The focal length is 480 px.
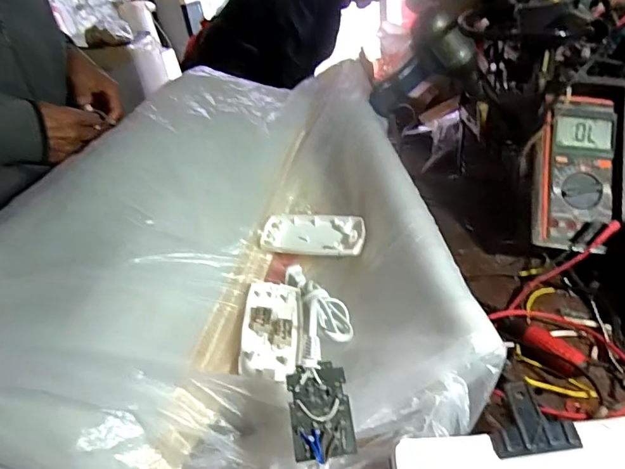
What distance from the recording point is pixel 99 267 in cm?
41.9

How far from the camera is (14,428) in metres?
0.301

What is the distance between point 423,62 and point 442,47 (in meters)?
0.029

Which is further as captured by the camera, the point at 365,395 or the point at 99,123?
the point at 99,123

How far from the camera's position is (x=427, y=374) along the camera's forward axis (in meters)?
0.357

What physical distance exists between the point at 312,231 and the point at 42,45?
481mm

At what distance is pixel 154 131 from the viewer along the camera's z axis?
22.94 inches

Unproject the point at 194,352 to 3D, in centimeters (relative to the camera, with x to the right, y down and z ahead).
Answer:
(-9.6, 9.6, 38.7)

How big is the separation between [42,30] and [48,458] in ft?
1.941

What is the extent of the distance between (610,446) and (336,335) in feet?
0.681

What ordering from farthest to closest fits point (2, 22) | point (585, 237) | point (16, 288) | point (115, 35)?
point (115, 35), point (2, 22), point (585, 237), point (16, 288)

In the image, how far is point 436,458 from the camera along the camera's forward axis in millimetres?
330

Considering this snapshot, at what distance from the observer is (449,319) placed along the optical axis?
36.5 cm

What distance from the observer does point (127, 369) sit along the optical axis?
346 mm

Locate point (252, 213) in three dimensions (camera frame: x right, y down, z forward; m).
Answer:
(-0.066, -0.023, 0.526)

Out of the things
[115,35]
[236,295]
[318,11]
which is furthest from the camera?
[115,35]

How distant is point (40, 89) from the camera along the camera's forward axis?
66.8cm

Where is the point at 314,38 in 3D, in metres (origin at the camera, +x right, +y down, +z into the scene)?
(0.004, -0.499, 1.209)

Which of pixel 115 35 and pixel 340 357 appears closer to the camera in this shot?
pixel 340 357

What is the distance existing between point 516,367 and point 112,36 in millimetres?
2131

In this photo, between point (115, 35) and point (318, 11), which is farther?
point (115, 35)

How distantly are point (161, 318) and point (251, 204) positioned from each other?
181 millimetres

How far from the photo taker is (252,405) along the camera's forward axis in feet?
1.199
